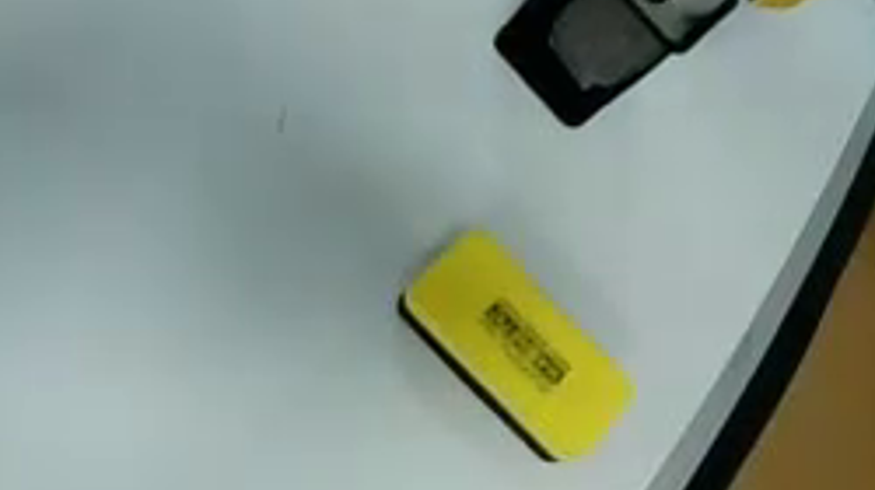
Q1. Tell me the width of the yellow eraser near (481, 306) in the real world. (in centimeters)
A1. My estimate is 5.2 cm.

